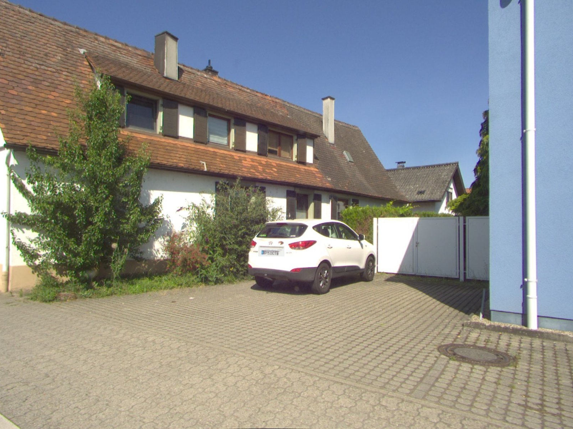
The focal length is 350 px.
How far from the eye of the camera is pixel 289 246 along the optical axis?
24.9 feet

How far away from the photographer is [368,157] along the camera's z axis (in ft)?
68.5

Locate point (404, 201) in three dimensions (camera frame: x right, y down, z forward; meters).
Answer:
(6.41, -0.65, 19.60)

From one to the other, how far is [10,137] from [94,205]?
225cm

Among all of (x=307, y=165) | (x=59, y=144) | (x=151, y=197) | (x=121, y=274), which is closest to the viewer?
(x=59, y=144)

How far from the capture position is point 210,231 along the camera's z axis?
31.9 ft

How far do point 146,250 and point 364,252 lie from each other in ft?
19.6

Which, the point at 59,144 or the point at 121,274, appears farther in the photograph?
the point at 121,274

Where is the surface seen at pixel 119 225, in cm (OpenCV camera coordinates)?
(-379, 23, 780)

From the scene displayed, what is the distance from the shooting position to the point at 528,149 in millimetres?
5254

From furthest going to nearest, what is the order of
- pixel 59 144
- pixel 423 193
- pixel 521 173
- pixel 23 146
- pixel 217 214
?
pixel 423 193
pixel 217 214
pixel 59 144
pixel 23 146
pixel 521 173

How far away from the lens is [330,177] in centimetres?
1595

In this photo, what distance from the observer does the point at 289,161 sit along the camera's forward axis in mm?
14645

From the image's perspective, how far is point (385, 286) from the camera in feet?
29.9

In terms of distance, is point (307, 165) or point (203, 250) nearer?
point (203, 250)

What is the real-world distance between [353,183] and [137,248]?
11.4 meters

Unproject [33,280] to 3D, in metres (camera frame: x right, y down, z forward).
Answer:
(-5.74, 1.44, 7.64)

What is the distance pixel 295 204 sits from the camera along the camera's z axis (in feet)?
45.0

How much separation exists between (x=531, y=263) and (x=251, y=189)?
684cm

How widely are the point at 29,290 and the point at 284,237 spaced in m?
5.72

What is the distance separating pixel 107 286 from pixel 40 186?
2.48 m

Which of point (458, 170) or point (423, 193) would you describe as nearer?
point (423, 193)

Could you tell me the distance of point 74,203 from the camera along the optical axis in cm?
716
